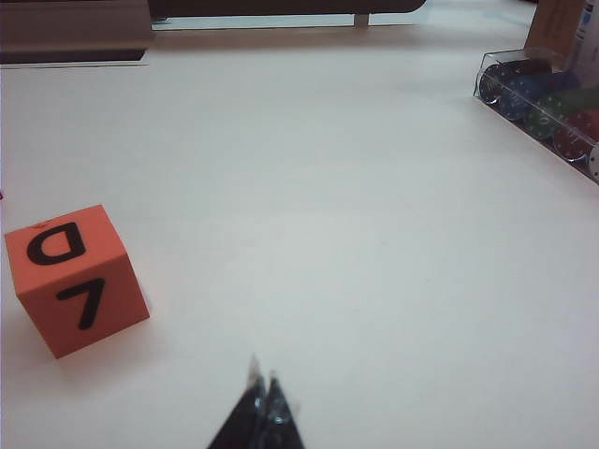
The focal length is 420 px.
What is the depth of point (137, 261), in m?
0.281
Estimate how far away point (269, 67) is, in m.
0.556
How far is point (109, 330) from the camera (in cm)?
23.5
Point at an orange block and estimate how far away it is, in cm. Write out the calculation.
Location: (78, 277)
Edge pixels: (50, 219), (98, 340)
Apparent size = √((98 - 50)² + (340 - 219)²) = 130 px
True size ≈ 7.0 cm
Distance from the camera = focal length × true size / apparent size = 420 × 7.0 / 130 = 22.6 cm
